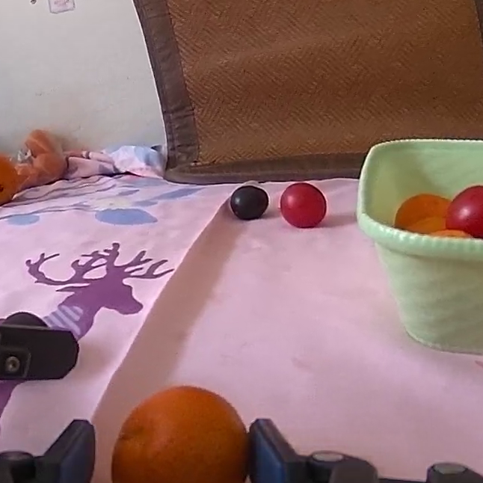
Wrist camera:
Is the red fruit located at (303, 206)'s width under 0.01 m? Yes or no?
No.
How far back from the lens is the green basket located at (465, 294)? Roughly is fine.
0.18 m.
